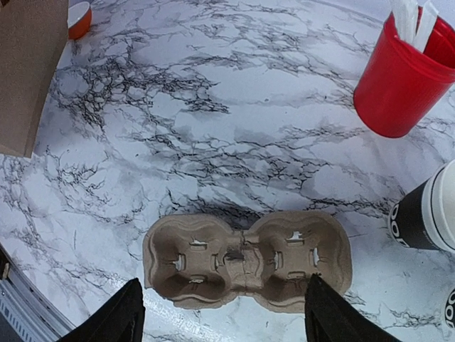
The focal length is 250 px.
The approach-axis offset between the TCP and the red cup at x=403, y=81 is 155 mm.
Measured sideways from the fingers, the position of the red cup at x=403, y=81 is 190 mm to the right.
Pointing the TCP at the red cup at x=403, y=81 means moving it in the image up.
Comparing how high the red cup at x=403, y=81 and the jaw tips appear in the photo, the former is higher.
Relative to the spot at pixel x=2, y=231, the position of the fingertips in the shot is lower.
